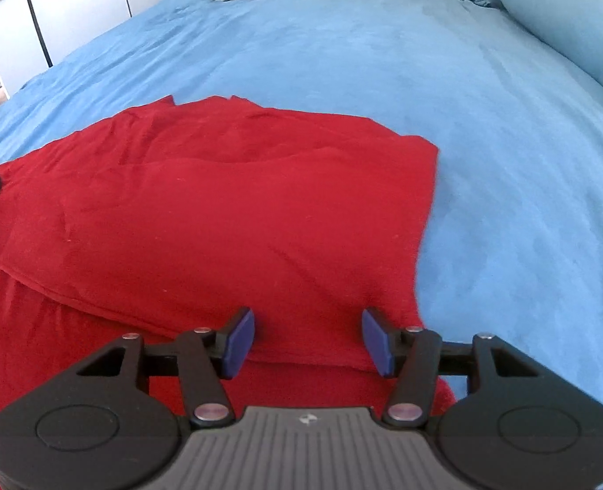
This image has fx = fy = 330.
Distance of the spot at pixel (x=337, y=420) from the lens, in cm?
That's 5.7 centimeters.

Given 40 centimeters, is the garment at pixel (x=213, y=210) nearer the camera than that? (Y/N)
Y.

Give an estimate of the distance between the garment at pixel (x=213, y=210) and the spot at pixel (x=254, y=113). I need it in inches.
About 5.1 inches, straight-line.

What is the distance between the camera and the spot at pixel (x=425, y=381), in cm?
Looks like 6.9 centimeters.

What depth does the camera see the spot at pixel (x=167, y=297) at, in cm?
The camera is 15.0 centimeters from the spot at pixel (x=167, y=297).

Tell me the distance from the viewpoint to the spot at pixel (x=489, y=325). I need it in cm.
That's 14.0 centimeters.

